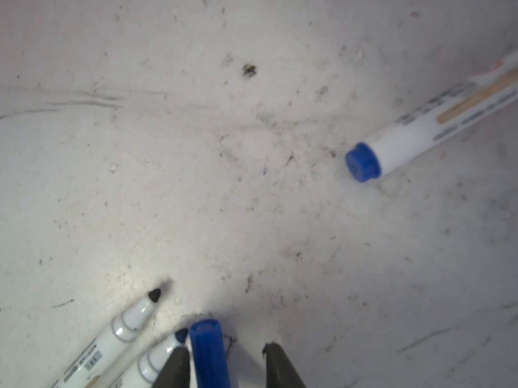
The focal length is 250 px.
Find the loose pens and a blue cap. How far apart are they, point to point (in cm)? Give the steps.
Loose pens: pixel (119, 331), depth ≈ 10.4 cm
Blue cap: pixel (211, 377), depth ≈ 9.8 cm
Difference across the image ≈ 4.1 cm
Depth difference = 10.4 − 9.8 = 0.6 cm
Total distance = √(difference across the image² + depth difference²) = √(4.1² + 0.6²) = 4.1 cm
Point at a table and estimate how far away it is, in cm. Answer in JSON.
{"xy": [103, 173], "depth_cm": 11.8}
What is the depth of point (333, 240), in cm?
9.8
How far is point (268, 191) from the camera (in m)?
0.103
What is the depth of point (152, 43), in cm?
11.3
